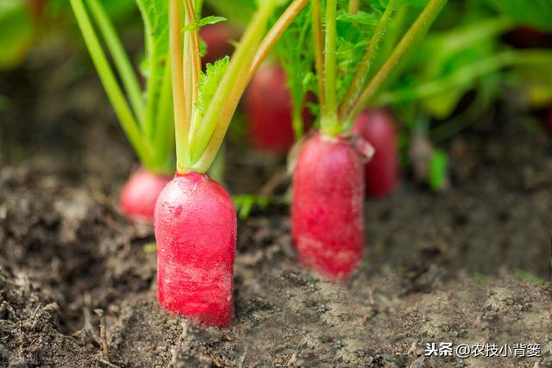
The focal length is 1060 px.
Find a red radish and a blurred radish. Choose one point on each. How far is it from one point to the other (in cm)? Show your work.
Red radish: at (197, 249), depth ≈ 31.9 cm
Blurred radish: at (328, 207), depth ≈ 35.3 cm
Difference in the image plane ≈ 4.3 cm
Depth difference = 35.3 − 31.9 = 3.4 cm
Straight-line distance = √(difference in the image plane² + depth difference²) = √(4.3² + 3.4²) = 5.5 cm
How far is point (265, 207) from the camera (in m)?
0.40
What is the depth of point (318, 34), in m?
0.33
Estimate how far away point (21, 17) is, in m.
0.46
